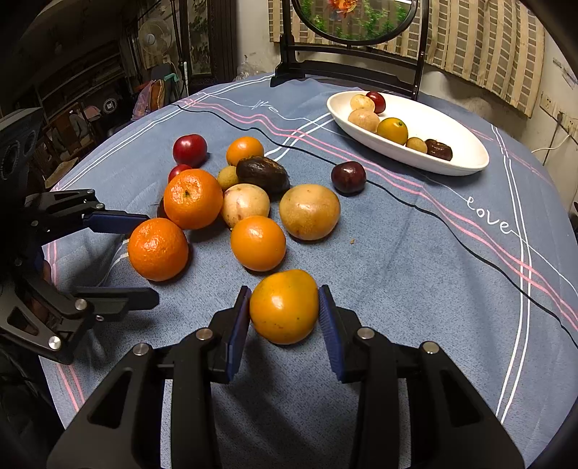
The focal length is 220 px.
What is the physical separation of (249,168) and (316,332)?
0.437ft

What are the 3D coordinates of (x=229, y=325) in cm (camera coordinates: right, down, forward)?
(-2.3, 3.7, 8.3)

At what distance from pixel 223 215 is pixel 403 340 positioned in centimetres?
15.3

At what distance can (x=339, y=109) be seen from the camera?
0.942 ft

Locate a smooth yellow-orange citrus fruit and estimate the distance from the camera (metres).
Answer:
(285, 307), 0.100 metres

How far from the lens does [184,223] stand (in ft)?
0.467

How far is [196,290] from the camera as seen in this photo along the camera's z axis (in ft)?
0.461

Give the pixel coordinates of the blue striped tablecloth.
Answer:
[416, 253]

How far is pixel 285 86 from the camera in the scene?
1.399ft

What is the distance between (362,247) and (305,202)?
0.175 ft

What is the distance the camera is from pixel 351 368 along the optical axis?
0.063 meters

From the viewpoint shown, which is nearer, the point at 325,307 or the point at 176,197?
the point at 325,307

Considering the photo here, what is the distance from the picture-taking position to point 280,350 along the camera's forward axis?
114mm

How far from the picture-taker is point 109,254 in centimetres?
15.8

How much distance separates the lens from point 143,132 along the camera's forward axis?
0.335 m

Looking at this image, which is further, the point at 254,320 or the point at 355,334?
the point at 254,320

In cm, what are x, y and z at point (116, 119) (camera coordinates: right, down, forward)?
(-282.0, -192.8, 249.9)

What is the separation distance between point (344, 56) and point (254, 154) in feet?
3.785

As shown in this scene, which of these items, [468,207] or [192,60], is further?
[192,60]
